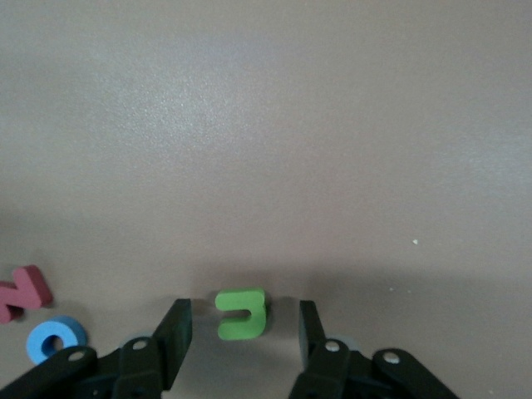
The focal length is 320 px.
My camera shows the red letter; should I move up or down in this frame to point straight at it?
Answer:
up
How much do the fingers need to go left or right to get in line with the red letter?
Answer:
left 11 cm
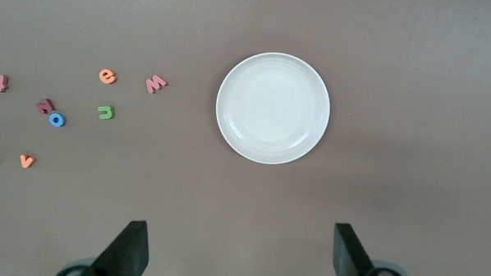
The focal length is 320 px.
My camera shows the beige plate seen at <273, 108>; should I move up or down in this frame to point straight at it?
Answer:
up
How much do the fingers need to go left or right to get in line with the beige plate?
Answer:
right 3 cm
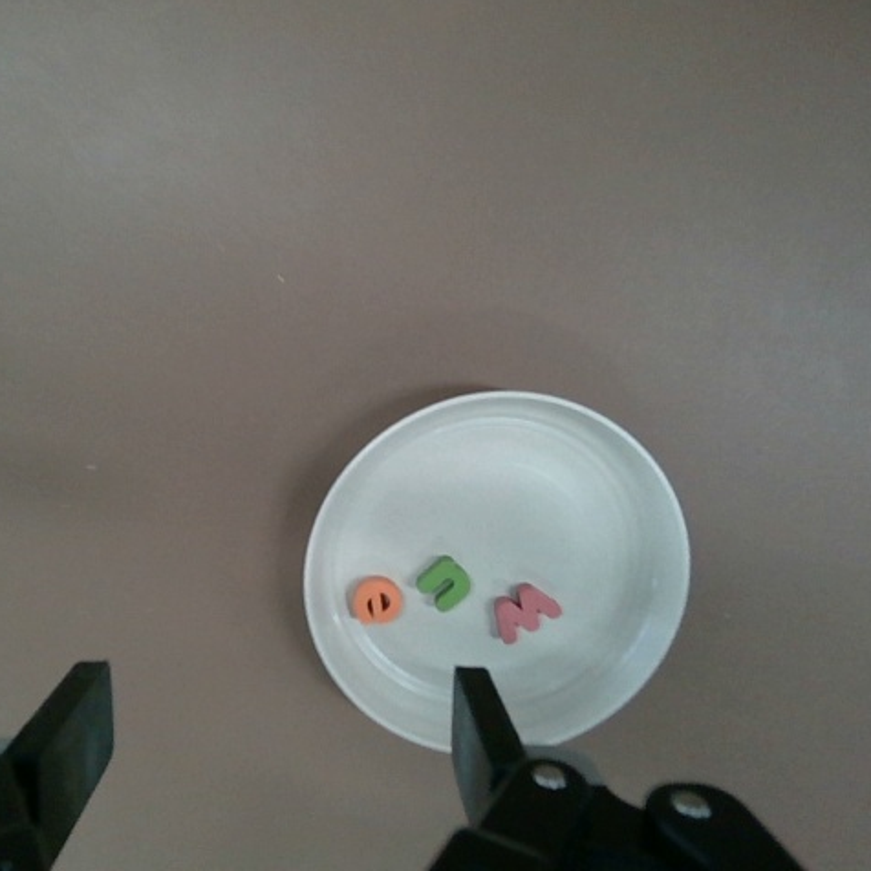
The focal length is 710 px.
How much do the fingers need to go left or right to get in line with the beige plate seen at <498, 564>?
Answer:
right 10 cm
